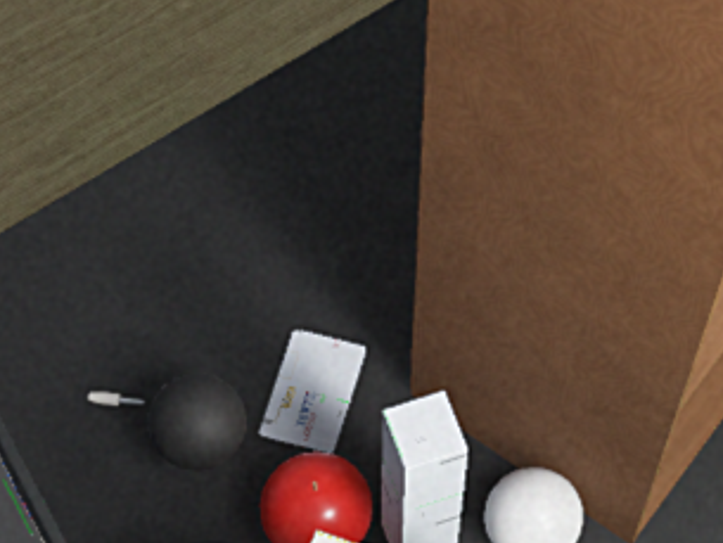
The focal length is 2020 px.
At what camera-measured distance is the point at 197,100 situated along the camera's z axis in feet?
8.773

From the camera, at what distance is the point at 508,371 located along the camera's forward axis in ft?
4.292

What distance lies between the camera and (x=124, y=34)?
107.13 inches

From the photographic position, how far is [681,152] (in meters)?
0.972

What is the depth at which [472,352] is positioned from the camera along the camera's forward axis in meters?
1.322

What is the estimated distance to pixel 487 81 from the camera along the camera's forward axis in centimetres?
104.4
